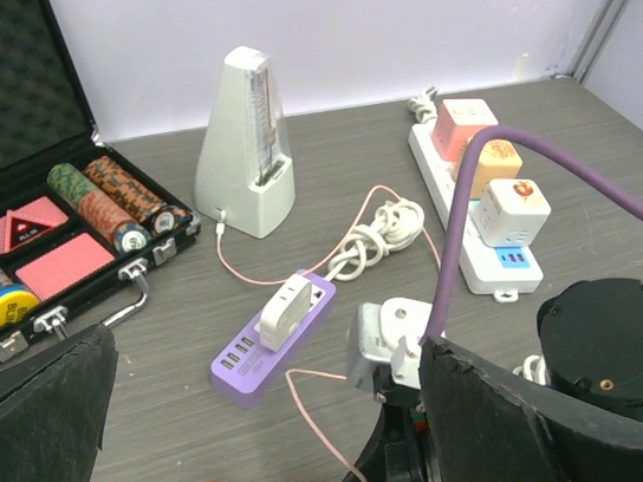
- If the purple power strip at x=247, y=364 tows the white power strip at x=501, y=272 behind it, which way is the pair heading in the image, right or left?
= left
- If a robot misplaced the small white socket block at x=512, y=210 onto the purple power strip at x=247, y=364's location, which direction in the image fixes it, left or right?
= right
